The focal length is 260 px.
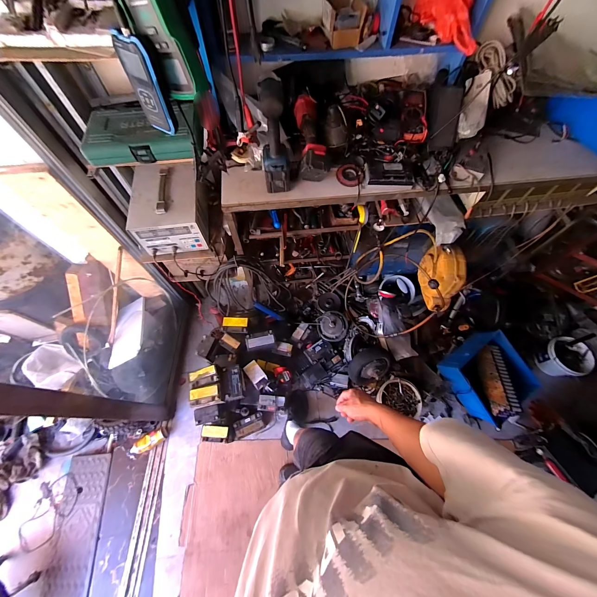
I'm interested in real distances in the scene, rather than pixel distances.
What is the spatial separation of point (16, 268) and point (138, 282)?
17.50 inches

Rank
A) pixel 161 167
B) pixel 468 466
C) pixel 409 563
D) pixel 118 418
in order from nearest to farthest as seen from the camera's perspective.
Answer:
pixel 409 563 → pixel 468 466 → pixel 161 167 → pixel 118 418

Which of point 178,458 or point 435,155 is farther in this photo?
point 178,458

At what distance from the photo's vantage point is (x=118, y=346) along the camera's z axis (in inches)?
52.43

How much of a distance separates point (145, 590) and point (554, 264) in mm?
2519

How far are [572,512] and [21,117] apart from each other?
1167 millimetres

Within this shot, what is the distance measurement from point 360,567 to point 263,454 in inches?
49.32

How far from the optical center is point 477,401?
1296mm

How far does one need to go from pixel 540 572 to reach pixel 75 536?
184.9 centimetres

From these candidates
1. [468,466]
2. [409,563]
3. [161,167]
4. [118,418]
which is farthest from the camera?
[118,418]

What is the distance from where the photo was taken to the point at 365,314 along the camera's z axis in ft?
5.28

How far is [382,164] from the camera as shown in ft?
2.75

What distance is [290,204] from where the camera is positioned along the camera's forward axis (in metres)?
0.85

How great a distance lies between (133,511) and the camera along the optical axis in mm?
1236

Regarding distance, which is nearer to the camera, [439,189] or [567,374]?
[439,189]

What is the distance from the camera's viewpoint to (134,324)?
137.5 centimetres

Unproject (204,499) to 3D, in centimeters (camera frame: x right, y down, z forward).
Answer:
(-45.2, 96.9, 125.6)

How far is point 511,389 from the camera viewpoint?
1.25 metres

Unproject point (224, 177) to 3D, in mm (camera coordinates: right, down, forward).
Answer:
(-246, -403, 869)

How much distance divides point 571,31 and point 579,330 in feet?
4.77

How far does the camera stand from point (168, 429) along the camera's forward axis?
138.0cm

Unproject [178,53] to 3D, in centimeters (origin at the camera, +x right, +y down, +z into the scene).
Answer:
(-19.8, -40.6, 43.1)

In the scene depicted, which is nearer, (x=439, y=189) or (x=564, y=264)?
(x=439, y=189)
